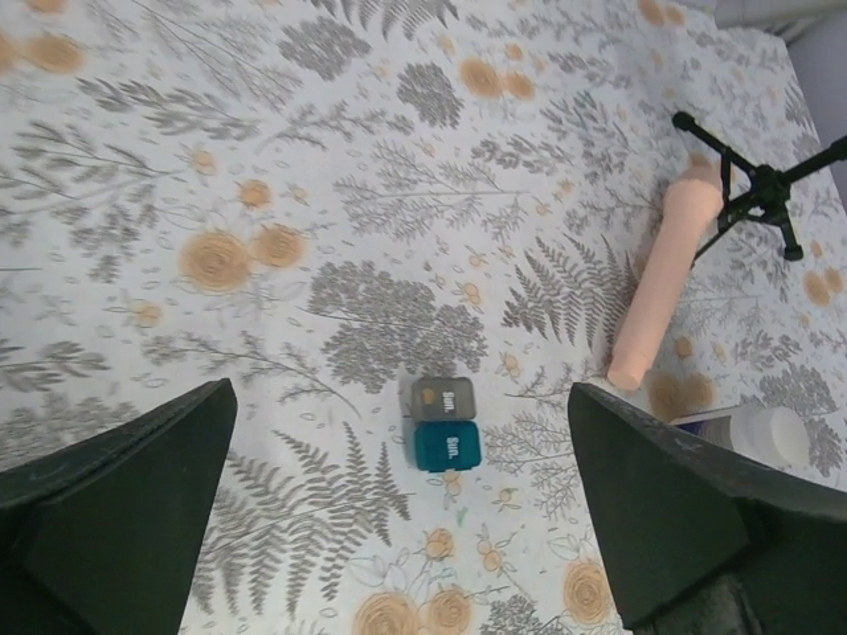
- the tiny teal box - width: 29 mm
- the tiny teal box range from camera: 346 mm
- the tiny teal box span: 41 mm
